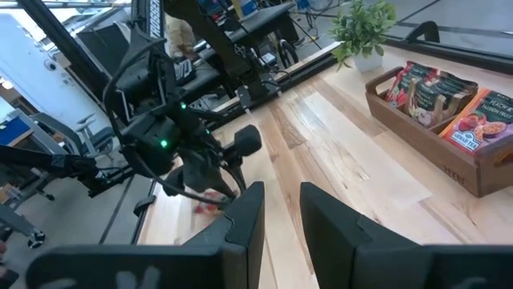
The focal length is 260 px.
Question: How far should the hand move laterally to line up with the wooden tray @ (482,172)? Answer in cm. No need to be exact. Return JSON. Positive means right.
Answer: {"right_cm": 22}

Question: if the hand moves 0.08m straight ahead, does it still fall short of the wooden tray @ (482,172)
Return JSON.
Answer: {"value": true}

